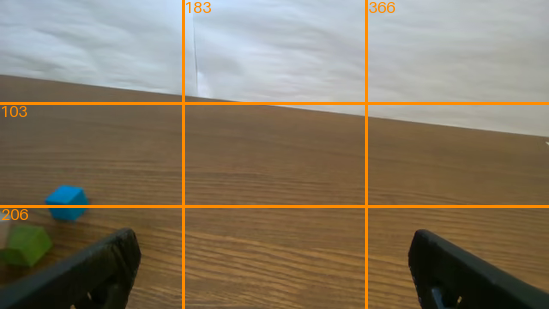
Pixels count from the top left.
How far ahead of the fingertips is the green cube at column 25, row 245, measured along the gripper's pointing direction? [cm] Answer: 10.8 cm more.
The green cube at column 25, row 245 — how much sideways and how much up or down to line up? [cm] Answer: 22.8 cm to the left and 11.7 cm down should do it.
